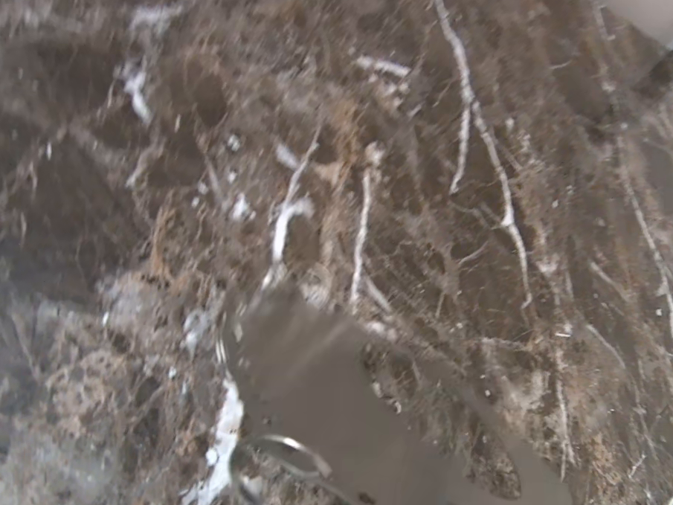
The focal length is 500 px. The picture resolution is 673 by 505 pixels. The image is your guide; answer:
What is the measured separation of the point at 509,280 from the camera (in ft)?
1.013

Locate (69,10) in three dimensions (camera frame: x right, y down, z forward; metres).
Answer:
(-0.119, -0.104, 0.281)

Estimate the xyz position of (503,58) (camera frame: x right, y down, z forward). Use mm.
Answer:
(141, -150, 412)

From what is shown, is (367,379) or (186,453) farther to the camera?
(367,379)

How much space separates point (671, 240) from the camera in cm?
40.2

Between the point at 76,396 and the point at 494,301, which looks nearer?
the point at 76,396

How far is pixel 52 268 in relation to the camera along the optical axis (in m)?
0.225

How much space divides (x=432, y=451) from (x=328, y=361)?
6.8cm

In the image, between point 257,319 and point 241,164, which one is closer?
point 257,319

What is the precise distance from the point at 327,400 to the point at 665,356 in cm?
27.3

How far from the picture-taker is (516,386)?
275 millimetres

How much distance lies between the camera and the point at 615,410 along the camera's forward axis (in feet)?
0.964

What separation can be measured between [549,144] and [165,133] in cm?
27.9

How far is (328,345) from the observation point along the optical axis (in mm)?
248

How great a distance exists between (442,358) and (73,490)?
0.168m

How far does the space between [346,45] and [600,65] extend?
0.972 ft

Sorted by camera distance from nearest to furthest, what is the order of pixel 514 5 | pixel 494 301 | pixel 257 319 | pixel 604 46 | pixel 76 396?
pixel 76 396
pixel 257 319
pixel 494 301
pixel 514 5
pixel 604 46

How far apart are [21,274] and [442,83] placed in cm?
27.3

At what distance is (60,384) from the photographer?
0.207 m

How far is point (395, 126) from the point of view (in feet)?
1.079

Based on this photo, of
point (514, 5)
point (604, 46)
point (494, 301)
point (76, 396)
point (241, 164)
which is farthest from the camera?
point (604, 46)

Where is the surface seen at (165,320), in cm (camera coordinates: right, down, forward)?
(-6.9, 2.8, 22.9)

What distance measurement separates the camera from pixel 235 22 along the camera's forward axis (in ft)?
1.040
